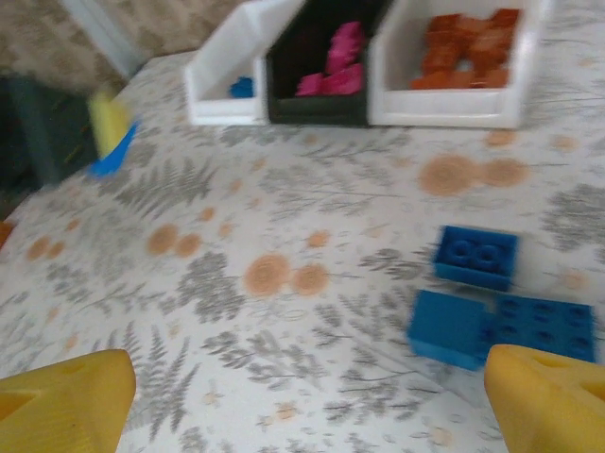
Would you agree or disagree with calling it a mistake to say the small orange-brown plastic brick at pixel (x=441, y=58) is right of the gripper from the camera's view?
disagree
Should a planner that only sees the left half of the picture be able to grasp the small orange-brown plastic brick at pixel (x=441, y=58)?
no
